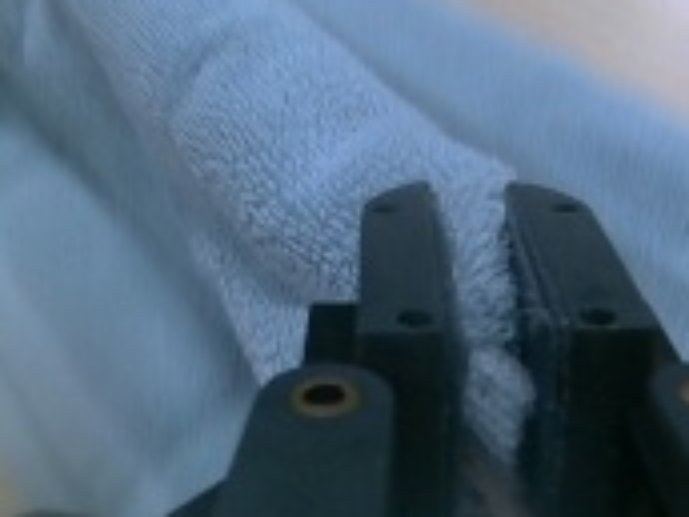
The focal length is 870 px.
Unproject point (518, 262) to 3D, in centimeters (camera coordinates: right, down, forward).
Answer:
(1.9, 0.0, 9.5)

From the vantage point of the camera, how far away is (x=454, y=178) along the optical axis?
0.428 feet

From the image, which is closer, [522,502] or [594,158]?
[522,502]

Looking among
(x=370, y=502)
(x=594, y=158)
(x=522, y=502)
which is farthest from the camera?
(x=594, y=158)

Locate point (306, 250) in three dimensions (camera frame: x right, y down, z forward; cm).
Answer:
(-0.6, -0.1, 13.5)

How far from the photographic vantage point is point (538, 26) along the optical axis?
1.028 feet

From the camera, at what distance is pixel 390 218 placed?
10.4cm

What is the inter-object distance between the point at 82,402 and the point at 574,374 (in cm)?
19.5

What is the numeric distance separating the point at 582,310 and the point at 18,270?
23.8 centimetres

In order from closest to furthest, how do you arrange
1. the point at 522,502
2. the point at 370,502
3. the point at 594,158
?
the point at 370,502, the point at 522,502, the point at 594,158

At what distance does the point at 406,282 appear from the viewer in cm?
8.8

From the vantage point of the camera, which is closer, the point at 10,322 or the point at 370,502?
the point at 370,502

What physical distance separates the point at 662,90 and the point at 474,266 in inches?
7.96

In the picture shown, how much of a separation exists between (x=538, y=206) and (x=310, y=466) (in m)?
0.056

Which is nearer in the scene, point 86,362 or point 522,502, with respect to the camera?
point 522,502

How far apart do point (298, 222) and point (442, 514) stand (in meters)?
0.065

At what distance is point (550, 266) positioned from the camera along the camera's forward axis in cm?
8.8

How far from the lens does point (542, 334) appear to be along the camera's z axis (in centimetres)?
8.2

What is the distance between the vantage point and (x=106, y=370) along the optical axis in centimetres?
24.9

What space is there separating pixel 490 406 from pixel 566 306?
0.015 m

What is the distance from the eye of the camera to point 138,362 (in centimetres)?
24.5

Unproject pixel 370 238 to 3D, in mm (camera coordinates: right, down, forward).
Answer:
(3, -2, 97)

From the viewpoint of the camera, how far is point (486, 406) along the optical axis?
9.0 centimetres
